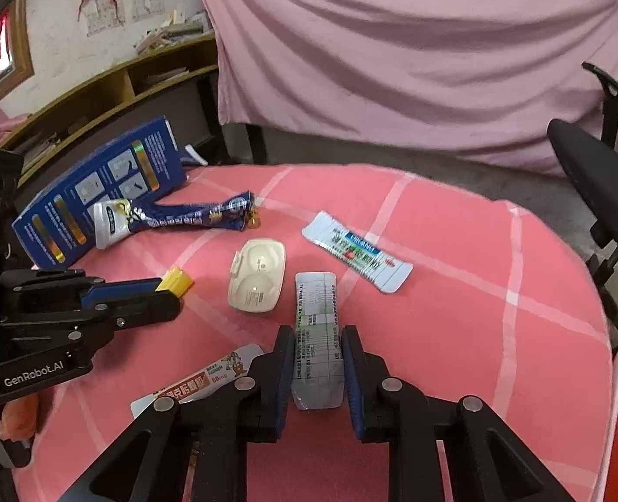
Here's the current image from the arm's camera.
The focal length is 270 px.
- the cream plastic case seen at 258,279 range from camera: 14.8 cm
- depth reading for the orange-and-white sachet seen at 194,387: 10.5 cm
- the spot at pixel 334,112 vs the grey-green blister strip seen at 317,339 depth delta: 74.6 cm
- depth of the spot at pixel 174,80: 71.5 cm
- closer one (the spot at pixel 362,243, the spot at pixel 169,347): the spot at pixel 169,347
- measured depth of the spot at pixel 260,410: 6.8 cm
